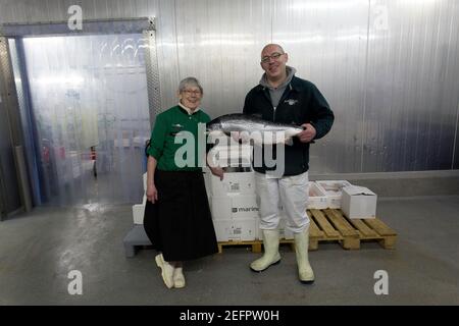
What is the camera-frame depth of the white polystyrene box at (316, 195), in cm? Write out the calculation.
Edge pixels: (314, 181), (314, 209)
Actual span across the line of sight ≈ 29.8 cm
Apparent span = 209 - 181 = 28 px
Focal length ≈ 320 px
Depth = focal length * actual span / apparent span = 320 * 29.8 / 28 = 340.6 cm
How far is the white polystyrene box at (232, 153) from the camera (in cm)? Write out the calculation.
Edge pixels: (207, 155), (251, 155)
Actual span across the line of sight ≈ 39.4 cm
Apparent span = 251 - 207 = 44 px
Depth = focal length * actual span / apparent span = 320 * 39.4 / 44 = 286.5 cm
